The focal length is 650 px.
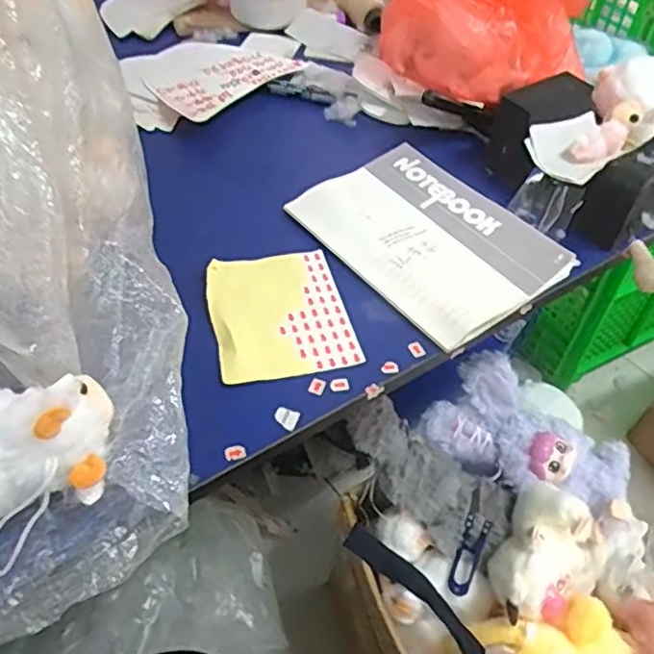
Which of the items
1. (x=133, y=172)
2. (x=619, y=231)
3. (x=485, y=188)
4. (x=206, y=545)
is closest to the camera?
(x=133, y=172)

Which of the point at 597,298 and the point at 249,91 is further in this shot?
the point at 597,298

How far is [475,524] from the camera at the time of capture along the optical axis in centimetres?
66.8

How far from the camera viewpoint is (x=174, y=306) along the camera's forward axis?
1.320ft

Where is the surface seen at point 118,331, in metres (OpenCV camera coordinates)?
(-0.130, 0.003, 0.405)

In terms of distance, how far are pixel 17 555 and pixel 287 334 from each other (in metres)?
0.219

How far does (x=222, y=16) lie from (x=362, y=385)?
0.584m

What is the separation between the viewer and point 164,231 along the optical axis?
0.499 metres

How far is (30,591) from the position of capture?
1.116 feet

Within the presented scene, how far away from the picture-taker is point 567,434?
717 mm

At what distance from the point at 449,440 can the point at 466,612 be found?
0.174m

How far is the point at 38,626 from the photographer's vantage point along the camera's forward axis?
33.2 cm

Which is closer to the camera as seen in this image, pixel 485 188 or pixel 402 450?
pixel 485 188

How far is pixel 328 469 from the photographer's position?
0.983 m

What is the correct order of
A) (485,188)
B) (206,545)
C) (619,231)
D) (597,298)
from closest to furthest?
(619,231), (485,188), (206,545), (597,298)

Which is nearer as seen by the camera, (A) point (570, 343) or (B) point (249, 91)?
(B) point (249, 91)

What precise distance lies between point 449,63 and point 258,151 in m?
0.213

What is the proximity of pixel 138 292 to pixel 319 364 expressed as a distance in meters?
0.132

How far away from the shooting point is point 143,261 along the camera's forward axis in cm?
40.4

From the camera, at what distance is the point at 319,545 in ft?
3.022

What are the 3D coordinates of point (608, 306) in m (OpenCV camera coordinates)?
(0.413, -0.030, 0.948)

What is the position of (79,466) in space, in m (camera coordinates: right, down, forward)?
(-0.128, 0.072, 0.333)

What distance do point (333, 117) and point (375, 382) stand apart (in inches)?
13.19
